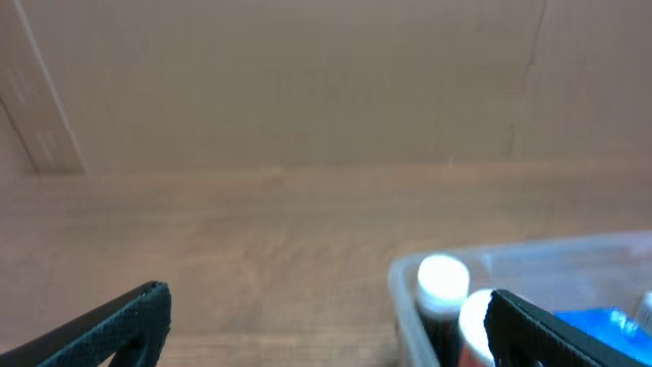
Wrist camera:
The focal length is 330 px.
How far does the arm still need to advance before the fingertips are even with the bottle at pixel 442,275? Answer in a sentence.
Counting only the direction the gripper points, the bottle at pixel 442,275 is ahead of the jaw tips by 81 mm.
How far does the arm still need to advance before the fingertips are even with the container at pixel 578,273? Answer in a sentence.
Counting only the direction the gripper points, the container at pixel 578,273 is ahead of the jaw tips by 131 mm.
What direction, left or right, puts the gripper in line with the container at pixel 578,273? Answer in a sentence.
Aligning the TCP with the container at pixel 578,273 requires a shift to the right.
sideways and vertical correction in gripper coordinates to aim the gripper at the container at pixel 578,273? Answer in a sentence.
The in-plane displacement from the gripper axis to the container at pixel 578,273 amounts to 199 mm right and 105 mm down.
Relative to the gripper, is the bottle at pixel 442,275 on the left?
no
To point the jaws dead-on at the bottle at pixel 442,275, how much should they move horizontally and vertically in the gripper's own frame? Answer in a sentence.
To line the gripper up with the bottle at pixel 442,275 in its own frame, it should move 69 mm right and 62 mm down.
